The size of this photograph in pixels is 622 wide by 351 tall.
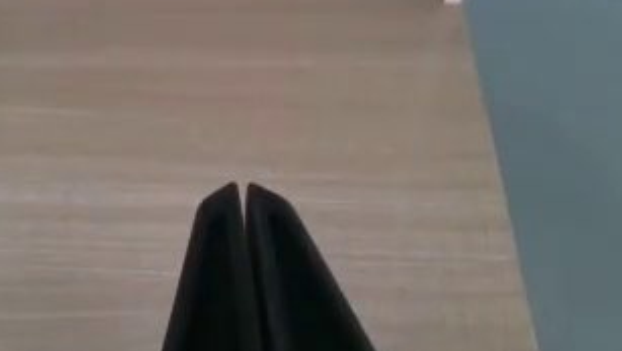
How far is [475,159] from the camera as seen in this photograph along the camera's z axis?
0.517 m

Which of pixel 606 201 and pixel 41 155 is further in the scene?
pixel 606 201

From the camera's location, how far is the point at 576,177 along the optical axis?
4.731 feet

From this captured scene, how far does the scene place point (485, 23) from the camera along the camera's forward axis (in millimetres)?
1646

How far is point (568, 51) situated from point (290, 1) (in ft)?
3.918

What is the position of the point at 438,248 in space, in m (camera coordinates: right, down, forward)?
(0.085, 0.051, 0.473)

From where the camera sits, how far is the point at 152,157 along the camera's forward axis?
1.618ft

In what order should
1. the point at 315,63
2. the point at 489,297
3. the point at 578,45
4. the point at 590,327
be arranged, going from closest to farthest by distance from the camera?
the point at 489,297
the point at 315,63
the point at 590,327
the point at 578,45

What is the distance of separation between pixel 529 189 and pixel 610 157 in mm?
208

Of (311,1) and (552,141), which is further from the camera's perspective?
(552,141)

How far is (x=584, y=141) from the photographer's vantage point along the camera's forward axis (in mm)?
1504

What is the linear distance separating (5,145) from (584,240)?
1155mm

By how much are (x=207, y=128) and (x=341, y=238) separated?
135 millimetres

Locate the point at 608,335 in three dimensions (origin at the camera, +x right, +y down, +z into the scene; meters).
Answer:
(0.510, 0.283, 1.243)

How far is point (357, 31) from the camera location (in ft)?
1.937

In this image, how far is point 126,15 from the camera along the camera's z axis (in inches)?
22.64

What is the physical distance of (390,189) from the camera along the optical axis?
498 millimetres

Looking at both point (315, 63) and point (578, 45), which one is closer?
point (315, 63)

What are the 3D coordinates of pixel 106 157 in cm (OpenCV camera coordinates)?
(-15.4, -1.5, 48.7)

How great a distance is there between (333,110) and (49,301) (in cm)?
26.0

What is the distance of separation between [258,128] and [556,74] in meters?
1.232

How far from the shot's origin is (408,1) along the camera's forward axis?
0.610 meters

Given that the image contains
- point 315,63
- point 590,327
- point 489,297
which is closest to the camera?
point 489,297
